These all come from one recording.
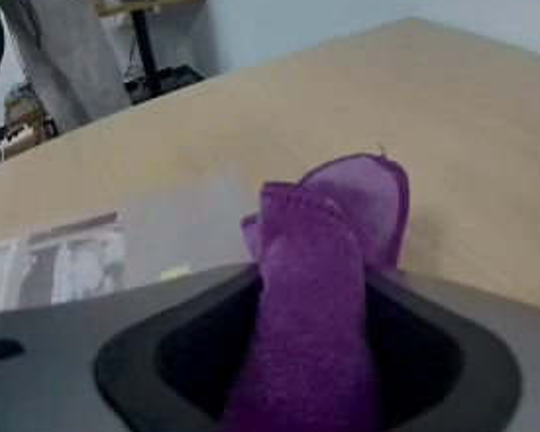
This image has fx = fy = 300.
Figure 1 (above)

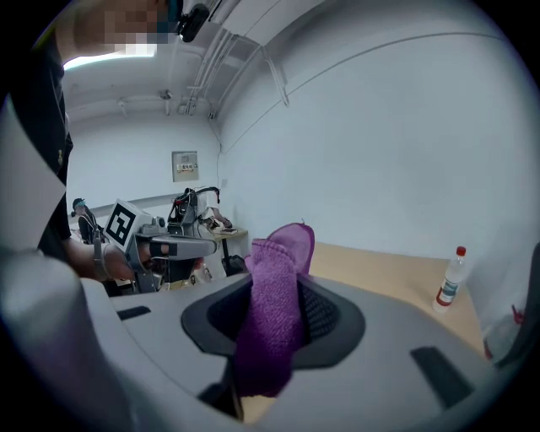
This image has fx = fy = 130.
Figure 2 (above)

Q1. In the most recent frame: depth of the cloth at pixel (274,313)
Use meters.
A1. approximately 0.070 m

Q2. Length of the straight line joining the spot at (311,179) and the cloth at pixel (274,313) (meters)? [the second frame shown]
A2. approximately 1.023 m

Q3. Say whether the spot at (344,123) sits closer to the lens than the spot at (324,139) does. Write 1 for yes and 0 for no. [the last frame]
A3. 1

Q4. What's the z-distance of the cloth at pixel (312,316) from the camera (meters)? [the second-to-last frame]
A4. approximately 0.087 m

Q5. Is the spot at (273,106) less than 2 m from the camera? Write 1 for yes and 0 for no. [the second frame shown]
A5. 1

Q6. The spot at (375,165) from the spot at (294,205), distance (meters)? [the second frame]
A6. approximately 0.733 m

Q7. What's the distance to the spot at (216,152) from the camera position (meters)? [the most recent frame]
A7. approximately 2.492 m

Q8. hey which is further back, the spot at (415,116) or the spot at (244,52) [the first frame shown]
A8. the spot at (244,52)

